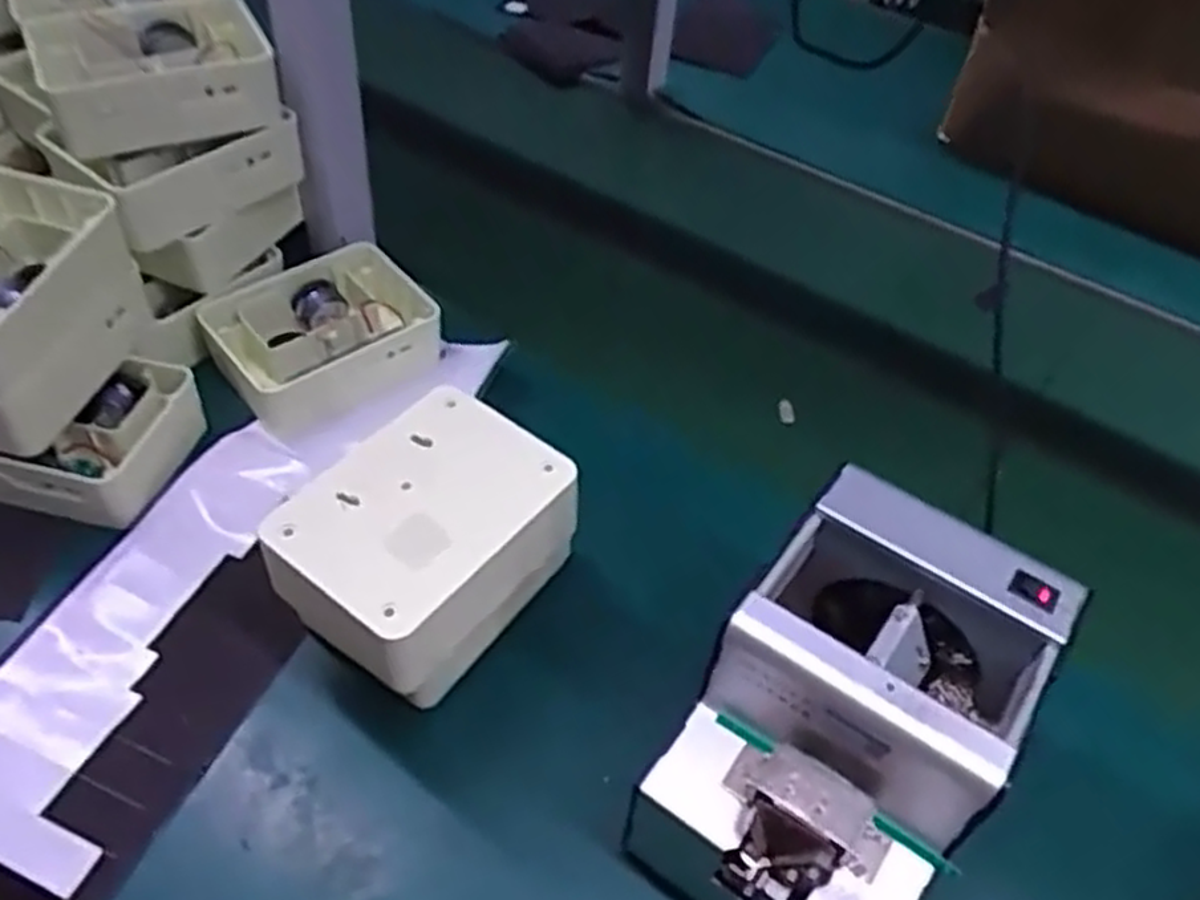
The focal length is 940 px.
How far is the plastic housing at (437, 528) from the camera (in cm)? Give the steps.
Edges: (520, 426), (327, 642)
Real span ≈ 15.5 cm
Apparent span = √((520 − 327)² + (642 − 426)²) = 290 px
Depth = focal length × real span ÷ apparent span = 940 × 15.5 ÷ 290 = 50.2 cm
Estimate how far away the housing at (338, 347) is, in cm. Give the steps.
Edges: (226, 379), (424, 290)
Real span ≈ 15.8 cm
Apparent span = √((424 − 226)² + (379 − 290)²) = 217 px
Depth = focal length × real span ÷ apparent span = 940 × 15.8 ÷ 217 = 68.4 cm
